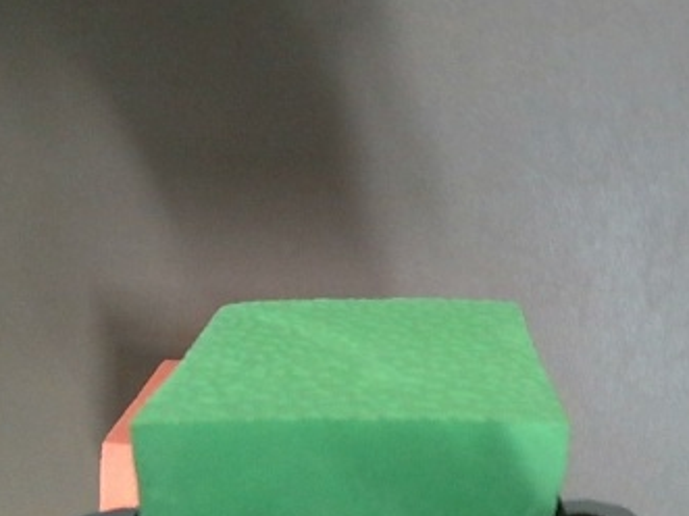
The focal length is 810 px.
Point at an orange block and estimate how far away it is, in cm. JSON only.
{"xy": [117, 489], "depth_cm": 23.6}
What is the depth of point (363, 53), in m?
0.28
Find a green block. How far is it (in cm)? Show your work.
Location: (350, 460)
Edges: (138, 478), (560, 478)
Apparent span = 560 - 138 = 422 px
Physical span ≈ 5.8 cm
Distance = focal length * physical span / apparent span = 810 * 5.8 / 422 = 11.1 cm
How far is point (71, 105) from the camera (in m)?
0.28
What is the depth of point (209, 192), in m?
0.28
